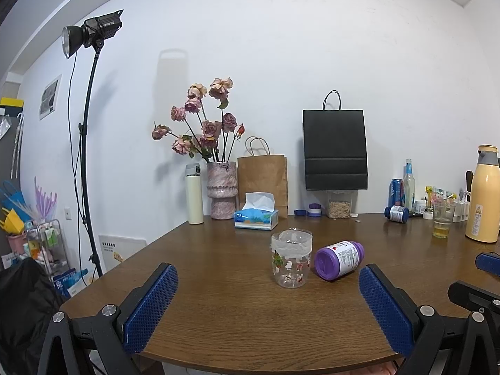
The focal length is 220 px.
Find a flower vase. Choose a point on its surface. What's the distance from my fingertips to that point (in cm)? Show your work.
Where the fingertips would meet: at (267, 259), depth ≈ 13.1 cm
Flower vase: at (221, 174), depth ≈ 83.6 cm
Ahead = object depth − fingertip depth = 83.6 − 13.1 = 70.5 cm
Right of the fingertips ≈ -18.5 cm
Down from the fingertips ≈ -14.8 cm
Straight-line distance = √(ahead² + right² + down²) = √(70.5² + (-18.5)² + (-14.8)²) = 74.4 cm
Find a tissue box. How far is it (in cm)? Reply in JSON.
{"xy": [248, 218], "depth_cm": 72.3}
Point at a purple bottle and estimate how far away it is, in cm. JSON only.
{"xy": [335, 259], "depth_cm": 35.4}
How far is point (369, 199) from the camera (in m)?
0.94
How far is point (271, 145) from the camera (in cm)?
92.4
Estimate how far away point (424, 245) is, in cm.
49.4
